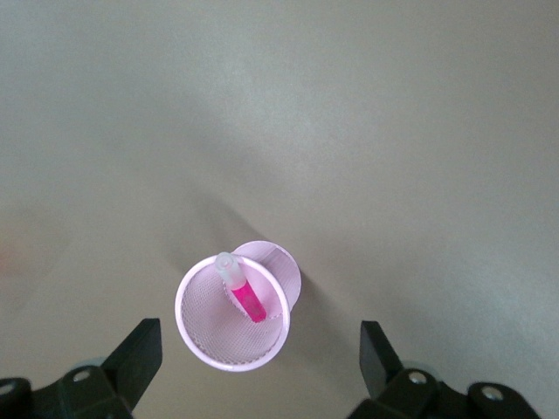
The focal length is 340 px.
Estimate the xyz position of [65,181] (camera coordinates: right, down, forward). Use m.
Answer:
(-0.247, -0.037, 0.383)

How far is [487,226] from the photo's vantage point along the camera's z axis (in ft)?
0.988

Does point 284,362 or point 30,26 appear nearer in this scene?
point 284,362

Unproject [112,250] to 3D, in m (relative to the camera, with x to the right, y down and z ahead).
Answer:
(-0.190, 0.042, 0.377)

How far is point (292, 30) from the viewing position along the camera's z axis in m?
0.322

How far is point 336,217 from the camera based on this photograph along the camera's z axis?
1.071ft

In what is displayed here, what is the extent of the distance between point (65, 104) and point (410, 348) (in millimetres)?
448

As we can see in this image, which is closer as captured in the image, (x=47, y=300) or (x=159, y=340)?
(x=159, y=340)

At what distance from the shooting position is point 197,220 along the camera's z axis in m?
0.355

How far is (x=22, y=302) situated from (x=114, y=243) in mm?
151

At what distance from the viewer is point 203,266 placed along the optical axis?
0.257 m

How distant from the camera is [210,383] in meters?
0.365

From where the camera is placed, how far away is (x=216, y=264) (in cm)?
23.5

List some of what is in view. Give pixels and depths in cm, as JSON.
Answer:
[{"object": "slim pink marker", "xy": [242, 292], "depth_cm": 26.8}, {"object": "translucent pink cup", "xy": [197, 330], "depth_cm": 27.7}]

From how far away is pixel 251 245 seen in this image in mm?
336

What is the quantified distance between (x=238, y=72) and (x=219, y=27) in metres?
0.050

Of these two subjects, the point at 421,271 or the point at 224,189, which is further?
the point at 224,189
